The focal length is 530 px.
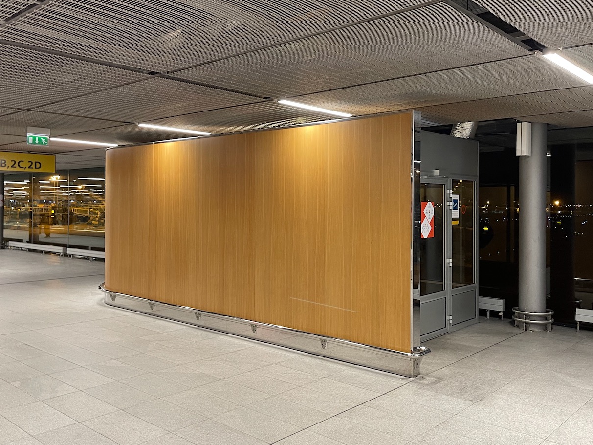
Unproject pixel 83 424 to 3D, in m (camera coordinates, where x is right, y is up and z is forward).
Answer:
(-1.75, -1.66, 4.52)

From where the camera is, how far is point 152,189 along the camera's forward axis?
915 cm

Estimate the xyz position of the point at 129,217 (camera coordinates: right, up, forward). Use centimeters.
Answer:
(-297, 9, 967)

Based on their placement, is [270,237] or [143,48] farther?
[270,237]

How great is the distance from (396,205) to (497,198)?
3.88 meters

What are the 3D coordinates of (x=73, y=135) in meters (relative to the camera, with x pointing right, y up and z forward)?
(-3.97, 1.55, 9.66)

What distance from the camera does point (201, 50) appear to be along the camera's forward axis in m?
4.22

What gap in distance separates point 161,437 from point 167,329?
12.9ft

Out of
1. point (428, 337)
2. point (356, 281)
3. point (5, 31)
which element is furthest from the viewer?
point (428, 337)

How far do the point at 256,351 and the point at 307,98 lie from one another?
321 cm

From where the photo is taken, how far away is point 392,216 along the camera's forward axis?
591 cm

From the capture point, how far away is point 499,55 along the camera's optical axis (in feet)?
13.8

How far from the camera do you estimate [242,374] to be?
19.2 feet

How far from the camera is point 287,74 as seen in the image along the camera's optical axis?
497 cm

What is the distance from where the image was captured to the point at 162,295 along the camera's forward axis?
8.96 metres

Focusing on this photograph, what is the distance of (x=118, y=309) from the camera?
9697mm

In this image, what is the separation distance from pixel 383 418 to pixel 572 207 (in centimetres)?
545

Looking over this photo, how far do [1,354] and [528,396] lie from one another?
6.03m

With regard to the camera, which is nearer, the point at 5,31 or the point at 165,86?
the point at 5,31

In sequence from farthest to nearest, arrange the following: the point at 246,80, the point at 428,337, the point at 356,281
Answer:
the point at 428,337 > the point at 356,281 > the point at 246,80

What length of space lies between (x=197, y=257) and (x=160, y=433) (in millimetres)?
4146

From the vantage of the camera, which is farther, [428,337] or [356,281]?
[428,337]

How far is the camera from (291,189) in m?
6.96
